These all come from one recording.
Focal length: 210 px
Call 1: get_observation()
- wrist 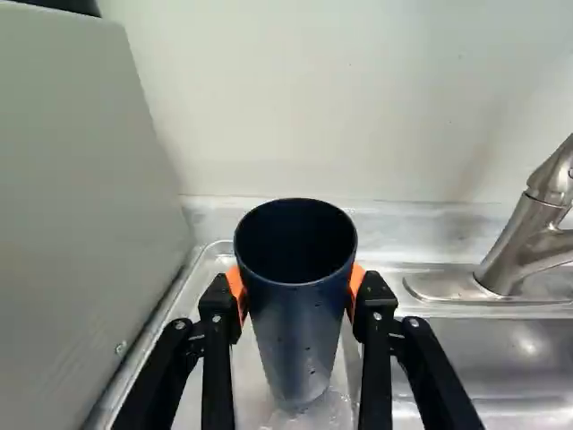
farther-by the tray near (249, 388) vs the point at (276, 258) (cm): 6.3
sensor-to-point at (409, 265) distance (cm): 38.2
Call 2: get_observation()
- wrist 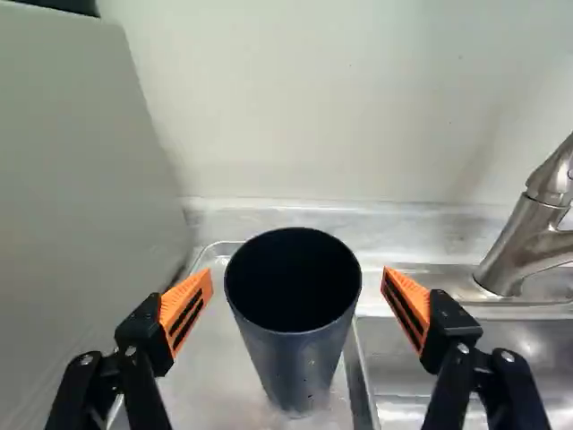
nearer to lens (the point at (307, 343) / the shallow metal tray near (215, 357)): point at (307, 343)
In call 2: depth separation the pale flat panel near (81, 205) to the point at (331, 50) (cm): 9.2
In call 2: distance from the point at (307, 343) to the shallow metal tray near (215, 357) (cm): 18.8
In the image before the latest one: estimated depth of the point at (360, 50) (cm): 26.9
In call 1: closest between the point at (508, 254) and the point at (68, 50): point at (68, 50)
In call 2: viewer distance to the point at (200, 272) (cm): 16.5
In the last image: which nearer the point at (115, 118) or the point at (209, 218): point at (115, 118)
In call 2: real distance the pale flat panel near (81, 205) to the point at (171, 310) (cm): 13.8
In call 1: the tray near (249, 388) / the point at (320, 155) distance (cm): 31.9
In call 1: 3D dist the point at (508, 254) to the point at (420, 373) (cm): 29.4
